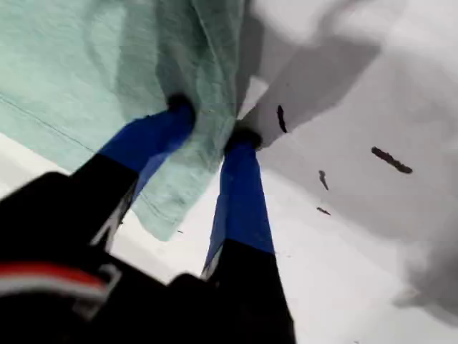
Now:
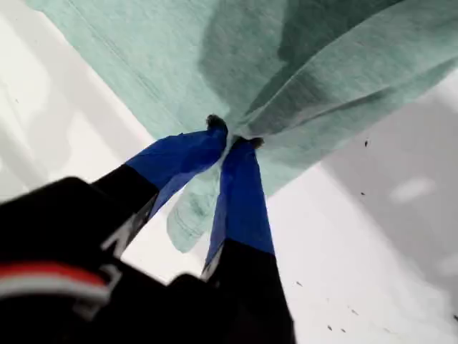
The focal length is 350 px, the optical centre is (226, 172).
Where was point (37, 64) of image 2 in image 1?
out of view
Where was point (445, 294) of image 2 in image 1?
[294, 190]
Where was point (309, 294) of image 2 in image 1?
[202, 246]
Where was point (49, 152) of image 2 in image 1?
out of view
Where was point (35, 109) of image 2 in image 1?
out of view
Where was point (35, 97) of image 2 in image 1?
out of view
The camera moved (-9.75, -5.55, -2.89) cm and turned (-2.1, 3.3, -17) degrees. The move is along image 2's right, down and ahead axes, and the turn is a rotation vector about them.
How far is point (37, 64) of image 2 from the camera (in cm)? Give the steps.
In image 1: out of view, so can't triangulate
Depth ≈ 31.1 cm
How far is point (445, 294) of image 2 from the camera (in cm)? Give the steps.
In image 1: (294, 190)
Lens distortion: small
Corrected for the turn = (294, 190) rotated by (2.1, -3.3, 17) degrees = (267, 193)
Parallax in x = 267 − 445 = -178 px
Pixels from centre = 267 − 226 = 41 px
Depth = (focal length × move right − pixels from centre × move ahead) ÷ parallax = (350 × (-9.75) − 41 × (-2.89)) ÷ (-178) = (-3412.5 − (-118.49)) ÷ (-178) = -3294.01 ÷ (-178) = 18.5 cm
